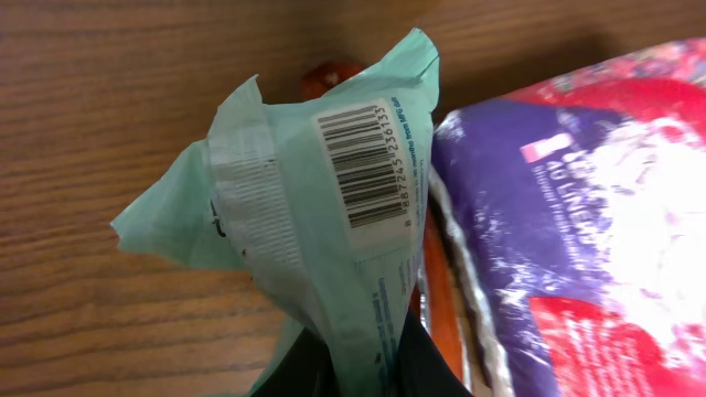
<question>how far away is the spot at pixel (402,53) from the camera in this shot
Answer in cm. Roughly is fine. Return JSON.</question>
<answer>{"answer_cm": 8}</answer>
<question>Please tell me the depth of the spot at pixel (303,313) as seen from the camera. Answer in cm. Roughly is fine. Return JSON.</question>
<answer>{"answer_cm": 7}</answer>
<question>How far off is the spot at pixel (21,89) from whoever took this picture? Answer in cm. Roughly is fine. Return JSON.</question>
<answer>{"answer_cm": 17}</answer>
<question>From the camera, how far is the spot at pixel (502,65)? Answer in cm. Roughly is fine. Return JSON.</question>
<answer>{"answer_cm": 19}</answer>
<question>Determine the distance from the spot at pixel (375,204) to the spot at pixel (402,53). Answer in cm. Roughly is fine. Return JSON.</question>
<answer>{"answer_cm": 4}</answer>
<question>Can you tell if the spot at pixel (602,334) is more than 20 cm away from the camera? Return JSON.</question>
<answer>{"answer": false}</answer>
<question>Would you say the spot at pixel (611,138) sits under 10 cm away from the camera? Return JSON.</question>
<answer>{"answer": false}</answer>
